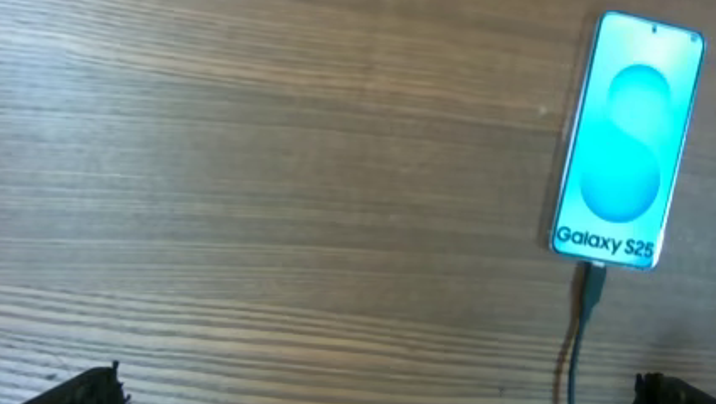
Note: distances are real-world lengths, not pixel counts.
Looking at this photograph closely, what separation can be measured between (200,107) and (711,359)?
0.356m

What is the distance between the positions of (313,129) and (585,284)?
0.189m

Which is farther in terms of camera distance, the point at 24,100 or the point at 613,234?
the point at 613,234

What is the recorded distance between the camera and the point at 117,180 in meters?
0.303

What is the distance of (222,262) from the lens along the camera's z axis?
12.24 inches

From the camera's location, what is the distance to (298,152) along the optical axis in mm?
309

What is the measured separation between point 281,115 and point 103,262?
0.411ft

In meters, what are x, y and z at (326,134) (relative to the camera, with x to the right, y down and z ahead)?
(-0.017, -0.038, 0.310)

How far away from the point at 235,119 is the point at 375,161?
0.265 ft

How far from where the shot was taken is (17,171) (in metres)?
0.298

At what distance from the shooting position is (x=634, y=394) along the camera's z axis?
0.340 meters

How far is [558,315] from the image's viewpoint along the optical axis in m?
0.331

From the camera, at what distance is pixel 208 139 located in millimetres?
305

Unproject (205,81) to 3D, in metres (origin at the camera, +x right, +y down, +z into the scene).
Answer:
(-0.082, -0.065, 0.302)

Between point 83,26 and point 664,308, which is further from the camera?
point 664,308

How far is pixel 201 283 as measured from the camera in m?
0.311

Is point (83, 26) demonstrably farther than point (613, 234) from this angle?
No
